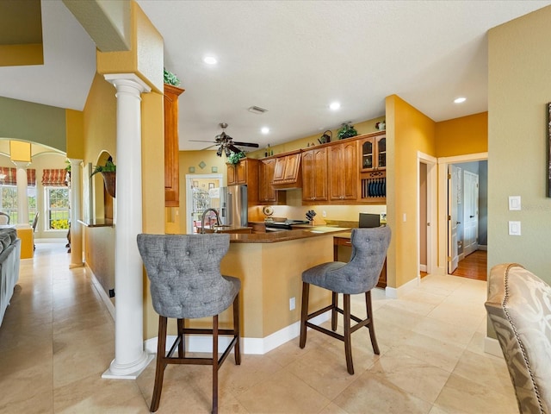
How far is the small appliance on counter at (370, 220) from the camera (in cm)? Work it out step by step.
Edge pixels: (358, 220), (380, 220)
Actual size ≈ 35.8 cm
Size in the image = 380 - 358 = 22 px
Focal length ≈ 250 px
Distance = focal length × actual size / size in the image = 250 × 35.8 / 22 = 406.8 cm
